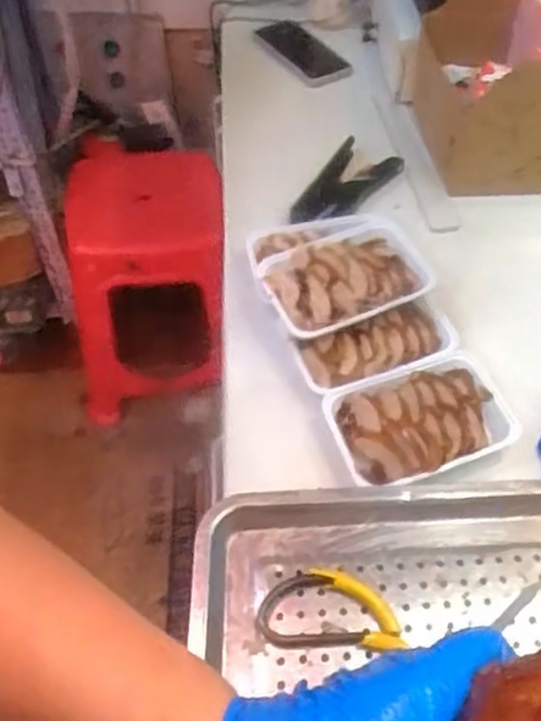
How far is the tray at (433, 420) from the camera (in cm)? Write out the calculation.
Edge pixels: (339, 454), (502, 396)
Actual size: about 16.1 cm
Size in pixels = sqrt((502 - 339)^2 + (454 - 396)^2) = 173 px
Focal length: about 730 px
Depth = focal length * actual size / size in pixels = 730 * 16.1 / 173 = 67.9 cm
